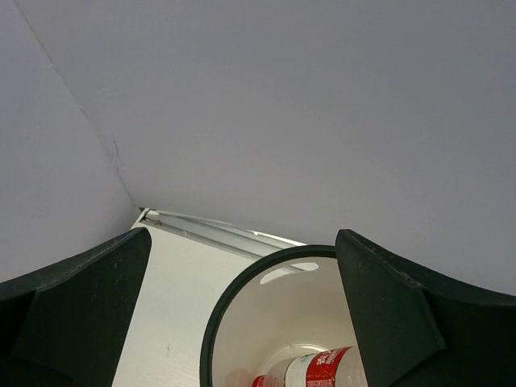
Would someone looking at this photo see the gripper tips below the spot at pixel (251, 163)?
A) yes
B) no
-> A) yes
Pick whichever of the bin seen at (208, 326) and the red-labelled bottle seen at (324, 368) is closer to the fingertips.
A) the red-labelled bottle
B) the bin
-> B) the bin
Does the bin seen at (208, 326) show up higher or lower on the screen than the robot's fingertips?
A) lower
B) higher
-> A) lower
